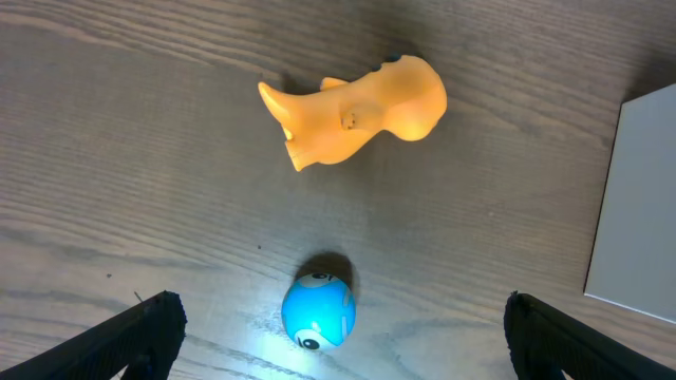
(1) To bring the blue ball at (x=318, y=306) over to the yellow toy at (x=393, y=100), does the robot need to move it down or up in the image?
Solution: up
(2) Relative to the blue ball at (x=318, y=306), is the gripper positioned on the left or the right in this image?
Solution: right
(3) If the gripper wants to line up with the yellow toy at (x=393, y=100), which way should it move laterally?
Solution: right
